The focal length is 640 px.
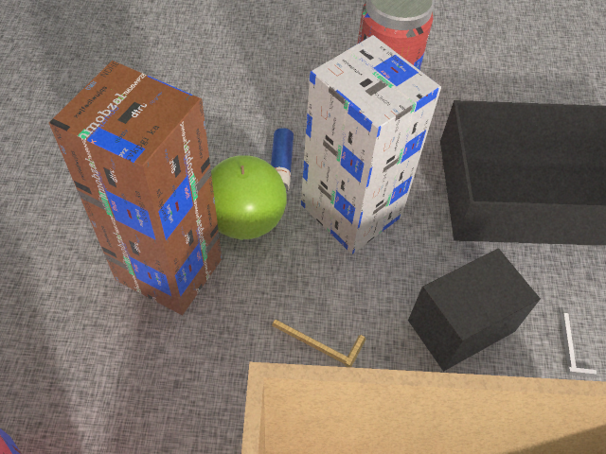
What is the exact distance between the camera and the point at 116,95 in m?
0.425

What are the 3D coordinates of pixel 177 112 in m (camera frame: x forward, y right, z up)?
(0.419, -0.082, 0.075)

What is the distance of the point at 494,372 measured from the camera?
0.556 meters

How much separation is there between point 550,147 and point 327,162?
0.287 metres

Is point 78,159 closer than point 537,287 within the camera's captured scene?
Yes

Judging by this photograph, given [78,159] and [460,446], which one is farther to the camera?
[460,446]

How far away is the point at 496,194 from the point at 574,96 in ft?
0.610

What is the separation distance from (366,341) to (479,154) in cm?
25.1

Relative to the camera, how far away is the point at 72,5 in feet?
2.605

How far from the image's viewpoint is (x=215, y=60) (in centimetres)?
75.1

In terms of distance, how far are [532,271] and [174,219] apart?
34.6 cm

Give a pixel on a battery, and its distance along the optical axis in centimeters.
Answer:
(282,154), 65.1 centimeters

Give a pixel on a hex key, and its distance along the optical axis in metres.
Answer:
(570,351), 0.562 metres

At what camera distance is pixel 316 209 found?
61.9 centimetres

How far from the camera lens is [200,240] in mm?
533

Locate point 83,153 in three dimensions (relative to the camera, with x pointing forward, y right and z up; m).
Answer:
(0.420, -0.144, 0.048)

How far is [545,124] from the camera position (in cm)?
66.9

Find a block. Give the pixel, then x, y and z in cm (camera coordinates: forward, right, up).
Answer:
(472, 308), at (51.4, 13.5, -6.5)

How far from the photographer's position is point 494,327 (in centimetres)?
52.0
